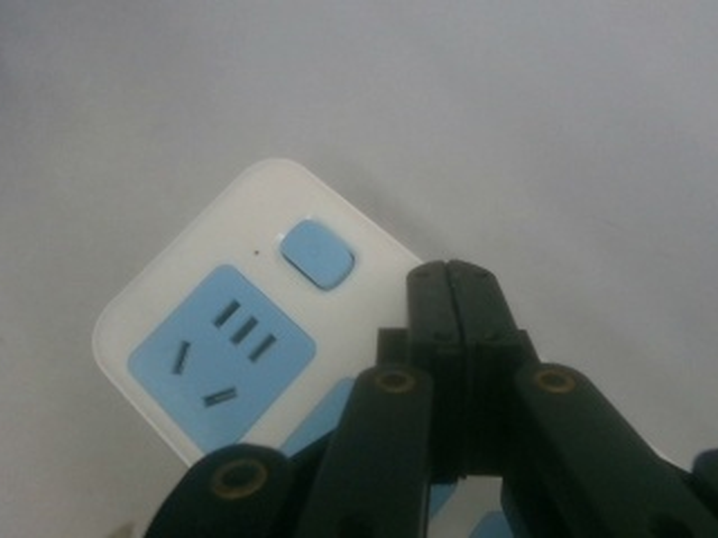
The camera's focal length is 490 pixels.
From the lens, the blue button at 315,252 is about 12.0 cm away.
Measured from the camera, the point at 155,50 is 18.5 cm away.
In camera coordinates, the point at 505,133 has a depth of 15.6 cm.
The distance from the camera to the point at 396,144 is 16.0 cm.
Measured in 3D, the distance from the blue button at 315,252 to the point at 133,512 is 8.9 cm.
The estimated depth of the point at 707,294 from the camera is 13.2 cm.
